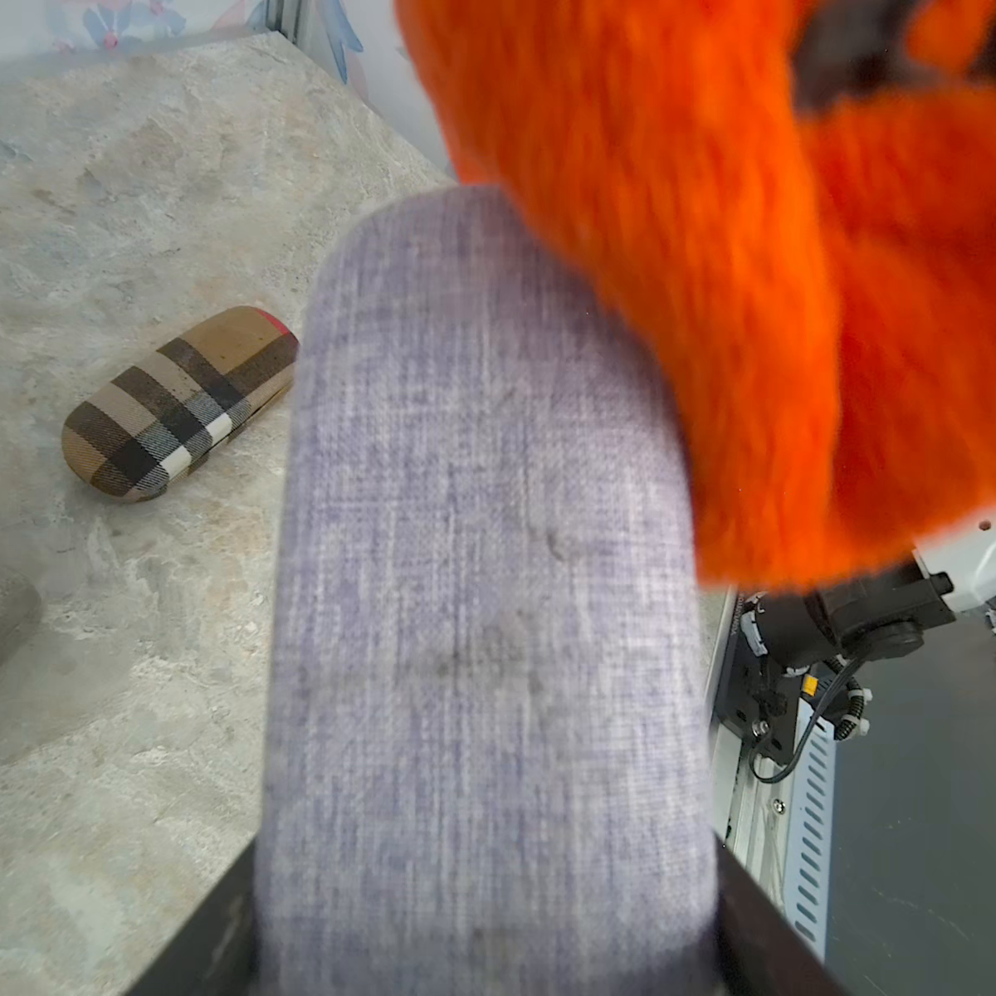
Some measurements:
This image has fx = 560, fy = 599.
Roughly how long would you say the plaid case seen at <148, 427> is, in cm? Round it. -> Around 15 centimeters, longest side.
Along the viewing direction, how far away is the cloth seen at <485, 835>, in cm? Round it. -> Around 6 centimeters.
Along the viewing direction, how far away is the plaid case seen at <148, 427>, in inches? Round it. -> It's about 12 inches away.
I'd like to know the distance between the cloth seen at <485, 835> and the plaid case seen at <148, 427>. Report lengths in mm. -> Somewhere around 324 millimeters.
